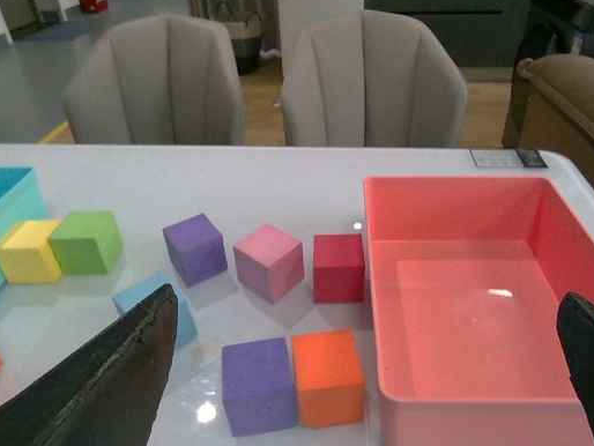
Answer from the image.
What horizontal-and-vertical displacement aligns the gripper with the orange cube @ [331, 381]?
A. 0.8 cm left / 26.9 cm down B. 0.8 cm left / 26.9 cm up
A. 0.8 cm left / 26.9 cm down

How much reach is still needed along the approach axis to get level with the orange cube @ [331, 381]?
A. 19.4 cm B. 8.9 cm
A. 19.4 cm

